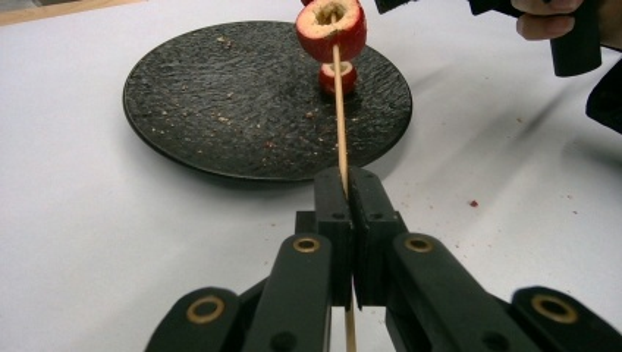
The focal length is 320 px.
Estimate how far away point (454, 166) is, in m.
0.227
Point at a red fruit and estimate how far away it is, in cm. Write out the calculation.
Location: (320, 33)
Opposite edges: (297, 31), (366, 31)
Span in pixels = 366 - 297 = 69 px
Actual span: about 4.0 cm
Distance from the camera = focal length * actual span / span in pixels = 320 * 4.0 / 69 = 18.6 cm
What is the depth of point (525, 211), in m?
0.203
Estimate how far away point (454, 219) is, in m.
0.195
